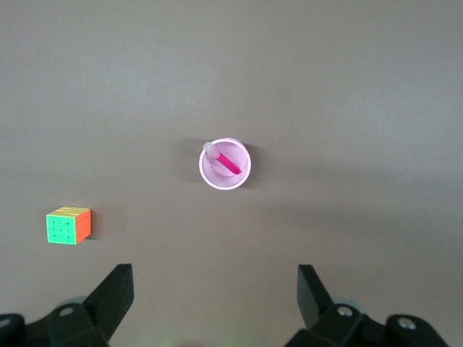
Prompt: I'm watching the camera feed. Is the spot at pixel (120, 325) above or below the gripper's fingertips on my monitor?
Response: The spot at pixel (120, 325) appears below the gripper's fingertips in the frame.

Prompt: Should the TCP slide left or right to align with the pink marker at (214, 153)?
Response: For the pink marker at (214, 153), it's left.

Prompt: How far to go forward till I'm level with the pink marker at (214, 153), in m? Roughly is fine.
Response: 0.33 m more.

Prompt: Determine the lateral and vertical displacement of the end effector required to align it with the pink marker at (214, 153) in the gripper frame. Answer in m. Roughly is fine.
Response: It's 0.02 m left and 0.07 m up in the gripper's frame.

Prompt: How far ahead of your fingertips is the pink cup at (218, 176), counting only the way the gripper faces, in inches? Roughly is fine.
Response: Estimated 16 in.

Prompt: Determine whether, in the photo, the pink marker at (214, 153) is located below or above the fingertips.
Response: The pink marker at (214, 153) appears above the fingertips in the photo.

